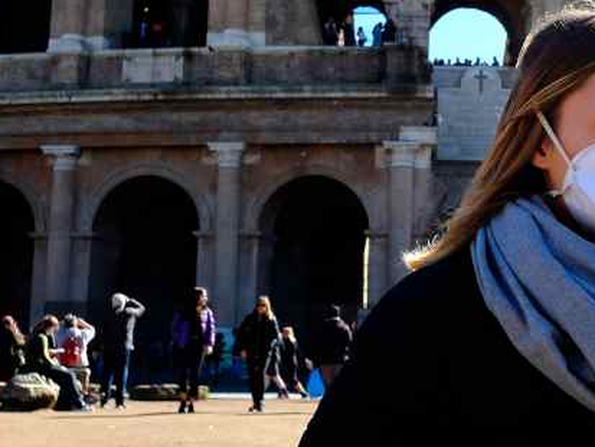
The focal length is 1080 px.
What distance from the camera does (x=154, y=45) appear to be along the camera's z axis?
21081 mm

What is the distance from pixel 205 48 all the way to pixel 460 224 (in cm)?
1718

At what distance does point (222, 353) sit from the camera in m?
17.2

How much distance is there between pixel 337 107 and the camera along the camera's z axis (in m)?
17.8

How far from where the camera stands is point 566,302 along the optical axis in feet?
4.77

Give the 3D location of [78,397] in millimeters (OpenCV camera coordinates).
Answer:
(-2555, 2040, 13700)

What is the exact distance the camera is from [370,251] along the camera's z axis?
58.4ft

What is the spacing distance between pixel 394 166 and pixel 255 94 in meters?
2.56

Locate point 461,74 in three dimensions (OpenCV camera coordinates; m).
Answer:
(3.15, -2.86, 20.32)

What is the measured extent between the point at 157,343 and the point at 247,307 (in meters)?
2.64

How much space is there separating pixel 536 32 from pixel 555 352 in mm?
550

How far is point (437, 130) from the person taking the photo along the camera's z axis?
1892 cm

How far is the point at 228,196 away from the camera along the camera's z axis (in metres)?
18.0

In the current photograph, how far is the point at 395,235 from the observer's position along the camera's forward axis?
1748 cm

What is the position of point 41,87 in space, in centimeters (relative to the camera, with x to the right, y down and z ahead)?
(-433, -238, 1923)

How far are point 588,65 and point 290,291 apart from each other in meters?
19.0

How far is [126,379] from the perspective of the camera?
14.6 meters

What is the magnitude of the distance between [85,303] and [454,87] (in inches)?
302
